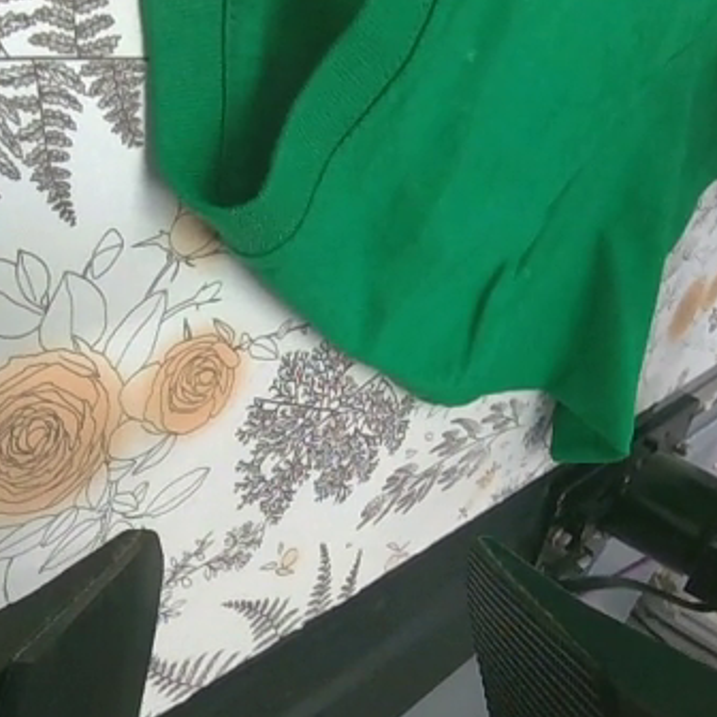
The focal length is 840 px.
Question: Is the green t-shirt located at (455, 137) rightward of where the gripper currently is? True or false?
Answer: true

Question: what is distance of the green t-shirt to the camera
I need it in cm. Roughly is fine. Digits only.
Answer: 19

